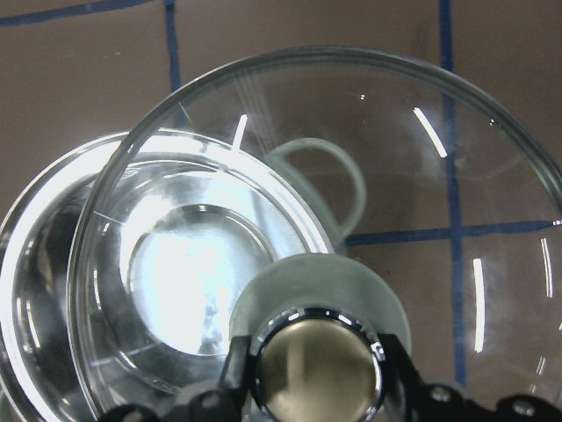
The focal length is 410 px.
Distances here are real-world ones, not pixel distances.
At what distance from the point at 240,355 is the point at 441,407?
0.213 ft

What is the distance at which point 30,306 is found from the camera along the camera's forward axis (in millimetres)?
276

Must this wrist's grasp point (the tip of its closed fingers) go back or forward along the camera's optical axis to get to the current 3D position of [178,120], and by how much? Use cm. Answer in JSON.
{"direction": "forward", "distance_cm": 5.1}

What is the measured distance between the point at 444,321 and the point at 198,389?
30.6cm

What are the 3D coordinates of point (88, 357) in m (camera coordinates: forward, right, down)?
(0.204, -0.100, 0.075)

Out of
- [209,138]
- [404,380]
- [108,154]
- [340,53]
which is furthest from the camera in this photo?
[108,154]

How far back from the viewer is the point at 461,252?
0.360 m

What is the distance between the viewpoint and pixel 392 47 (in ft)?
1.162

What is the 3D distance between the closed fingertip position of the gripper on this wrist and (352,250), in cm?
21.7

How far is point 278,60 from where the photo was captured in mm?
193

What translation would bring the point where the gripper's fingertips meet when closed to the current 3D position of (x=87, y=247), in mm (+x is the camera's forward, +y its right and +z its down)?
(43, -110, -40)

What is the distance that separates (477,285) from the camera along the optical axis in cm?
36.1

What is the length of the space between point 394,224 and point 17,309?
0.980 feet

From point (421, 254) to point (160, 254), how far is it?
0.226 meters

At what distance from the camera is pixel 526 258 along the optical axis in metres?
0.355

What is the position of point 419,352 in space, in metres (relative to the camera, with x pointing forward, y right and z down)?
(0.371, 0.122, 0.131)

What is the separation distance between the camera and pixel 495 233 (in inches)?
14.00

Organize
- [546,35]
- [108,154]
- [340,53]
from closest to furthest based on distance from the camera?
[340,53], [108,154], [546,35]

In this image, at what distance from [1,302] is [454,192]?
35.7cm

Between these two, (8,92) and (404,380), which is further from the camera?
(8,92)

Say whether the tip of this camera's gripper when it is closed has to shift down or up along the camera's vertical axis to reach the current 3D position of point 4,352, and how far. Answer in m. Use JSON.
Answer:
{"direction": "down", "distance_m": 0.037}

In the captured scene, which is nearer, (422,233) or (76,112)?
(422,233)

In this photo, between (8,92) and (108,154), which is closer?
(108,154)

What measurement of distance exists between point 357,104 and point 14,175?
1.116 ft

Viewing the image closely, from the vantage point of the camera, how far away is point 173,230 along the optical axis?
274 millimetres

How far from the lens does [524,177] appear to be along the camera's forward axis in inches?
13.77

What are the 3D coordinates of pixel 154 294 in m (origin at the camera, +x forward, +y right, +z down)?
(0.272, -0.088, 0.058)
